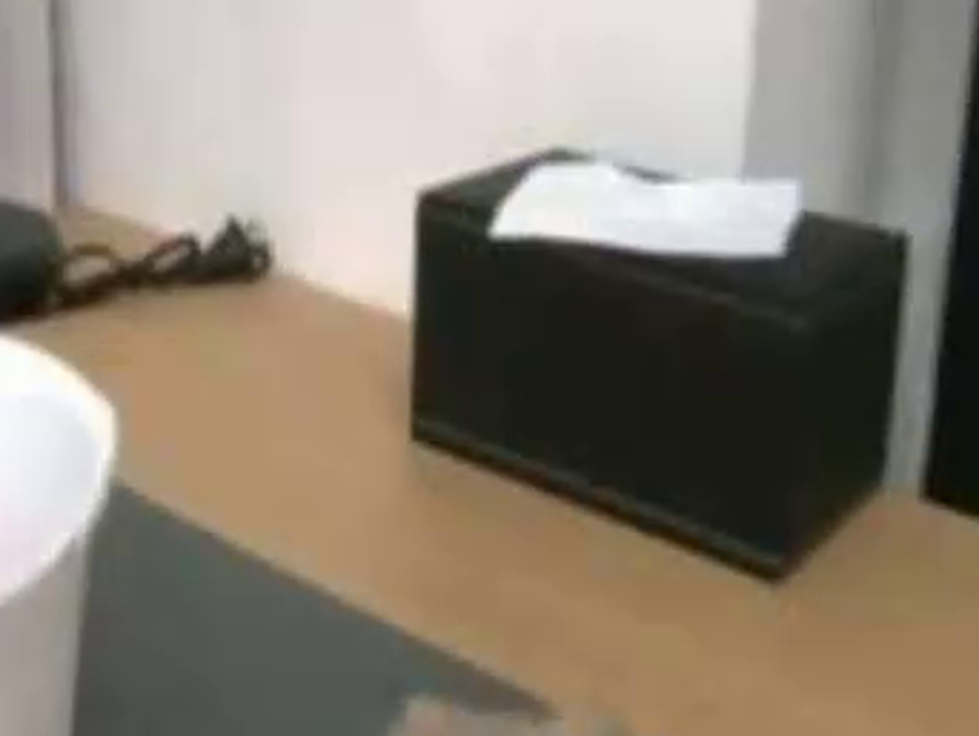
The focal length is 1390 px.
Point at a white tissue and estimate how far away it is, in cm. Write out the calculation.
Pixel: (571, 204)
Endpoints: (507, 196), (795, 224)
Apparent size = √((795 − 507)² + (224 − 196)²) = 289 px
Physical size ≈ 13.0 cm
Depth = focal length × physical size ÷ apparent size = 1390 × 13.0 ÷ 289 = 62.5 cm
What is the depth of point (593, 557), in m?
0.599
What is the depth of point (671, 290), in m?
0.582
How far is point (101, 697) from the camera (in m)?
0.499
